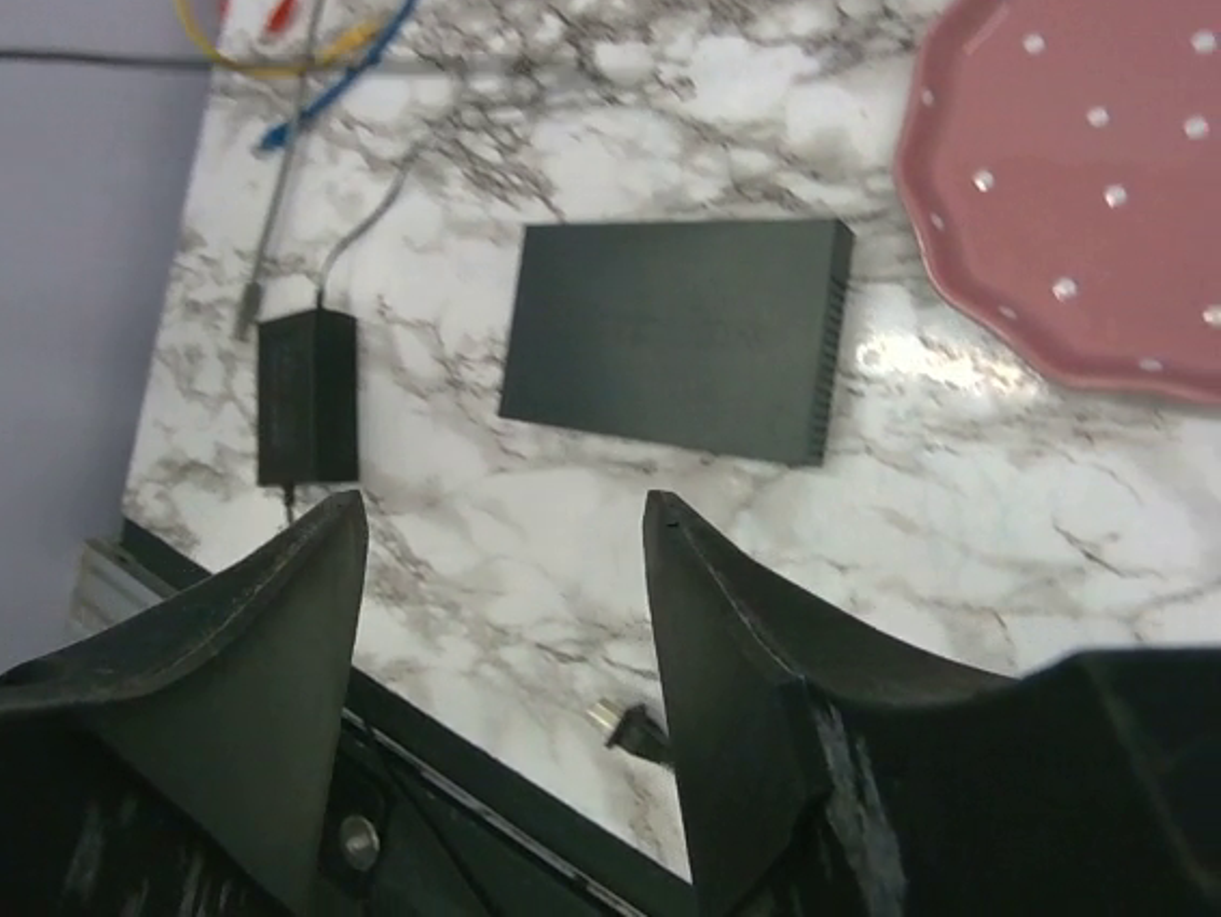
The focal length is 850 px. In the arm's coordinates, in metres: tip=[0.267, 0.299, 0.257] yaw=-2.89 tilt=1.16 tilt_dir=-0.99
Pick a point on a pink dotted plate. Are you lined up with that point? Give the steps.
Pink dotted plate: pixel (1060, 145)
Where the gripper would land if lowered vertically: (876, 532)
Offset right in the image ≈ 0.079 m
Offset up in the image ≈ 0.137 m
Image right, in the arm's axes = (cos(yaw), sin(yaw)) = (cos(-2.89), sin(-2.89)) = (-0.969, -0.249)
Image up, in the arm's axes = (-sin(yaw), cos(yaw)) = (0.249, -0.969)
Move = offset right × image right + offset up × image up = 0.079 × (-0.969, -0.249) + 0.137 × (0.249, -0.969) = (-0.042, -0.152) m
Target = tip + move = (0.267, 0.299) + (-0.042, -0.152) = (0.225, 0.147) m
Distance to move = √((-0.042)² + (-0.152)²) = 0.158 m
Lined up (within 0.02 m)? 0.158 ≥ 0.02, so no
